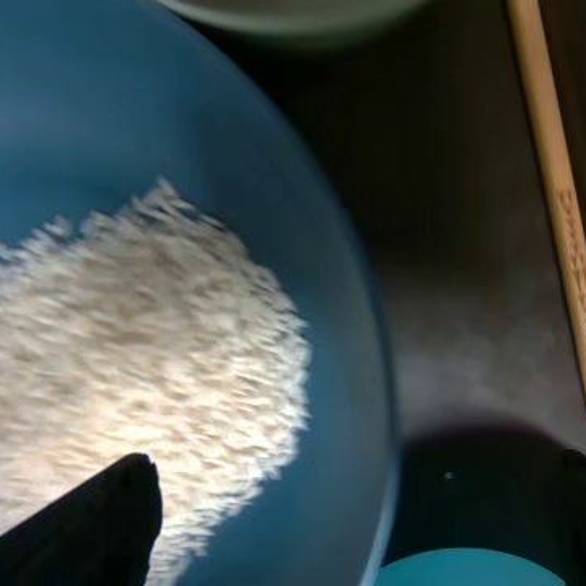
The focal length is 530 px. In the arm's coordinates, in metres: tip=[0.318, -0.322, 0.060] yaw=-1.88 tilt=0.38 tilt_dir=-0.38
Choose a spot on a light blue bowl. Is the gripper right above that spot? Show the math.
Light blue bowl: pixel (15, 108)
Where the gripper would land: (338, 406)
Error right in the picture ≈ -0.087 m
Error up in the picture ≈ 0.078 m
Picture right, in the arm's axes = (cos(yaw), sin(yaw)) = (cos(-1.88), sin(-1.88)) = (-0.304, -0.953)
Picture up, in the arm's axes = (-sin(yaw), cos(yaw)) = (0.953, -0.304)
Move = error right · picture right + error up · picture up = -0.087 · (-0.304, -0.953) + 0.078 · (0.953, -0.304) = (0.101, 0.059) m
Goal = tip + move = (0.318, -0.322) + (0.101, 0.059) = (0.419, -0.263) m
Length of the move = √(0.101² + 0.059²) = 0.117 m
Lined up (within 0.02 m)? 0.117 ≥ 0.02, so no
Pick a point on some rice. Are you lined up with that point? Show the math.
Rice: pixel (118, 349)
Where the gripper would land: (338, 406)
Error right in the picture ≈ -0.062 m
Error up in the picture ≈ 0.014 m
Picture right, in the arm's axes = (cos(yaw), sin(yaw)) = (cos(-1.88), sin(-1.88)) = (-0.304, -0.953)
Picture up, in the arm's axes = (-sin(yaw), cos(yaw)) = (0.953, -0.304)
Move = error right · picture right + error up · picture up = -0.062 · (-0.304, -0.953) + 0.014 · (0.953, -0.304) = (0.032, 0.055) m
Goal = tip + move = (0.318, -0.322) + (0.032, 0.055) = (0.350, -0.267) m
Length of the move = √(0.032² + 0.055²) = 0.064 m
Lined up (within 0.02 m)? 0.064 ≥ 0.02, so no
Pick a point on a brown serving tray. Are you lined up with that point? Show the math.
Brown serving tray: pixel (402, 106)
Where the gripper would land: (338, 406)
Error right in the picture ≈ 0.017 m
Error up in the picture ≈ 0.083 m
Picture right, in the arm's axes = (cos(yaw), sin(yaw)) = (cos(-1.88), sin(-1.88)) = (-0.304, -0.953)
Picture up, in the arm's axes = (-sin(yaw), cos(yaw)) = (0.953, -0.304)
Move = error right · picture right + error up · picture up = 0.017 · (-0.304, -0.953) + 0.083 · (0.953, -0.304) = (0.074, -0.041) m
Goal = tip + move = (0.318, -0.322) + (0.074, -0.041) = (0.392, -0.363) m
Length of the move = √(0.074² + (-0.041)²) = 0.085 m
Lined up (within 0.02 m)? 0.085 ≥ 0.02, so no
